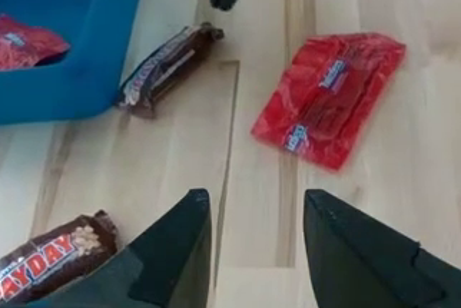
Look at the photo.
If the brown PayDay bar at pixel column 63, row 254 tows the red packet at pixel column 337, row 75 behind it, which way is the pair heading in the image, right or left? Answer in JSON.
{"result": "left"}

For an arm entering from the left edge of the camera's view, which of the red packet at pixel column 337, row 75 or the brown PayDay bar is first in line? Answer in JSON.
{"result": "the brown PayDay bar"}

